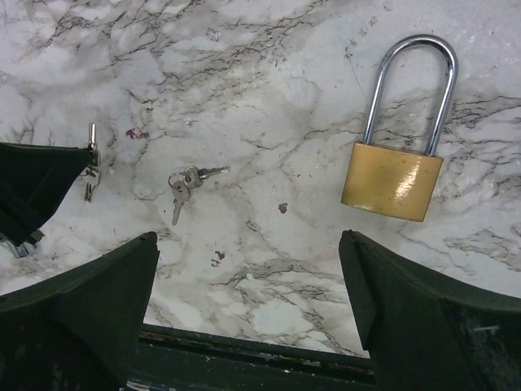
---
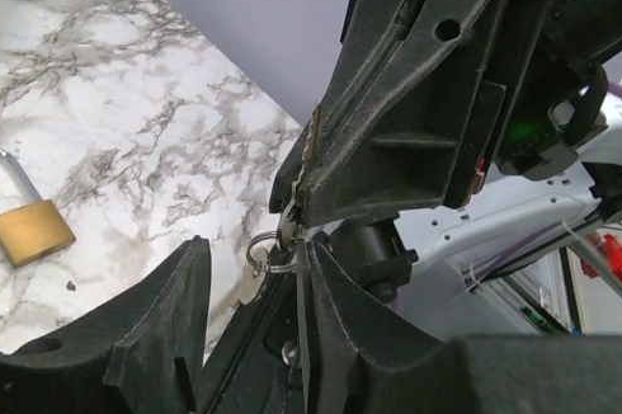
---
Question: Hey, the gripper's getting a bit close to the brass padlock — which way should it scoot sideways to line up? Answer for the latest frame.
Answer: left

